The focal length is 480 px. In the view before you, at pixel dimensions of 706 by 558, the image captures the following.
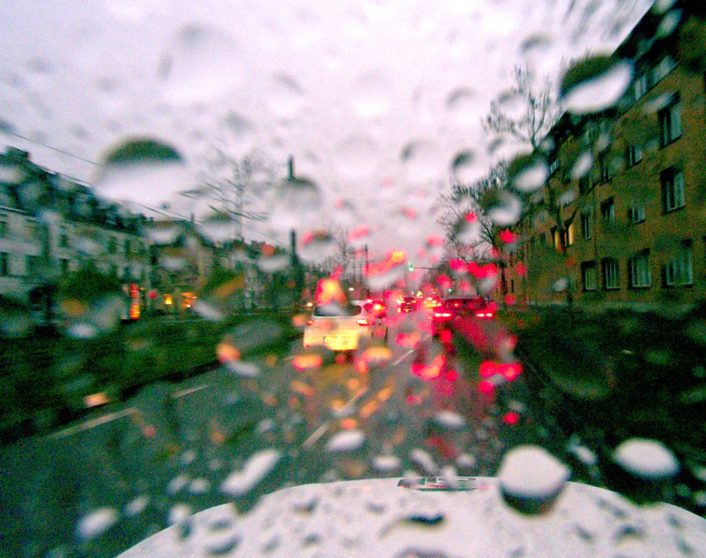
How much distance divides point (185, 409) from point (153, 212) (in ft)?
51.7

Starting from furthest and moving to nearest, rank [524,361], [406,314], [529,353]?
[406,314] > [529,353] > [524,361]

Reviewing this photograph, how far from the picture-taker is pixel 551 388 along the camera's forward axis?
7.05 metres

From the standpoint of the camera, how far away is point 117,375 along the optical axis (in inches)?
381

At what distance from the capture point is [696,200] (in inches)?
725

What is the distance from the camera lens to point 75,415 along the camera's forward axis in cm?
714

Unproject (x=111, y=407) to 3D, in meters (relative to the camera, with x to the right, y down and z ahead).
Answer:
(-3.50, 1.91, 7.76)

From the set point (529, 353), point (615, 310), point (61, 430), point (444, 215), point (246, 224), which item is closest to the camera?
point (61, 430)

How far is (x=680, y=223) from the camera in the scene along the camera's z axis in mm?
19765

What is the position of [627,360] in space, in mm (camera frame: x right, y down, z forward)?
(5204, 1518, 8341)

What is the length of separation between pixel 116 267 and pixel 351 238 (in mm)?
38258

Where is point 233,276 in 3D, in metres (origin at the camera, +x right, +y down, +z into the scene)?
(-4.15, -0.05, 18.43)

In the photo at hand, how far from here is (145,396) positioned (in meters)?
8.53

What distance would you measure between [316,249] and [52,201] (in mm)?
13341

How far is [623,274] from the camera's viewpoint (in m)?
25.1

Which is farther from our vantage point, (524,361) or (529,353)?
(529,353)

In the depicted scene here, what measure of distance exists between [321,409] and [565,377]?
19.0 feet

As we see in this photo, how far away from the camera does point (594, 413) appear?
5153 millimetres

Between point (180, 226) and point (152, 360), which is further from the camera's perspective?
point (180, 226)

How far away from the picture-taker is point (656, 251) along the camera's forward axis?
71.9ft

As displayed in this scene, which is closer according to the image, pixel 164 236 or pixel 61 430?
pixel 61 430

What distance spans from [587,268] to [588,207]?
15.1 feet

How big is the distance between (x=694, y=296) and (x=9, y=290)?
185ft
